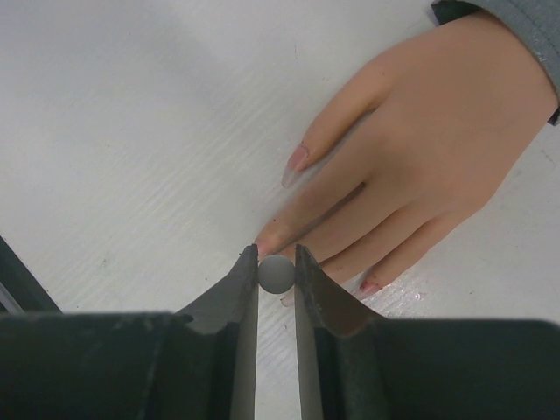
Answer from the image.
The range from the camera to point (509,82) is 13.7 centimetres.
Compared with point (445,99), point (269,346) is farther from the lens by 5.3 centimetres.
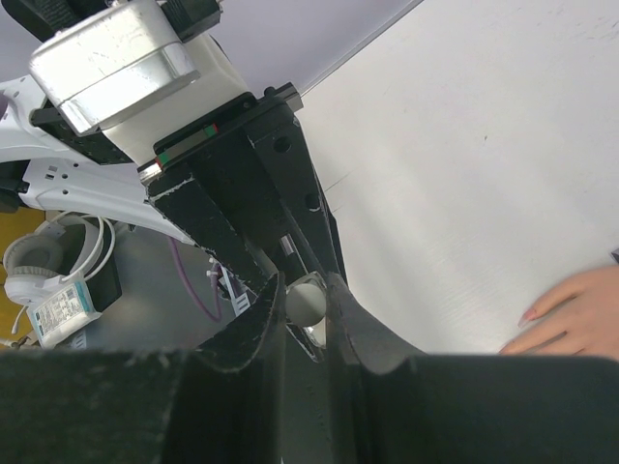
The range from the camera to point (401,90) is 59.1 centimetres.
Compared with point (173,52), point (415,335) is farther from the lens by 34.2 centimetres.
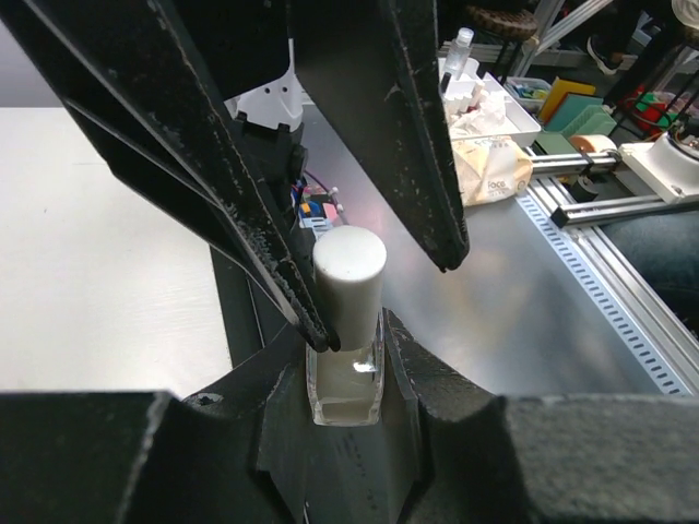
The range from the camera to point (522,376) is 51.0 centimetres.
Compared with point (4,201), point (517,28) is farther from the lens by 104.8 centimetres.
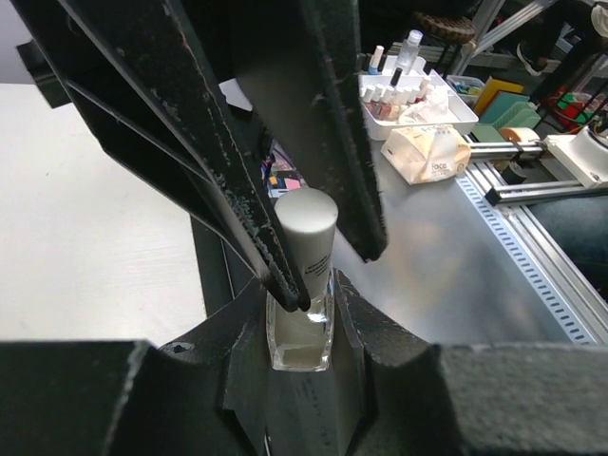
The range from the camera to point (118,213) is 50.2 centimetres.
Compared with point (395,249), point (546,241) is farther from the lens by 9.6 centimetres.
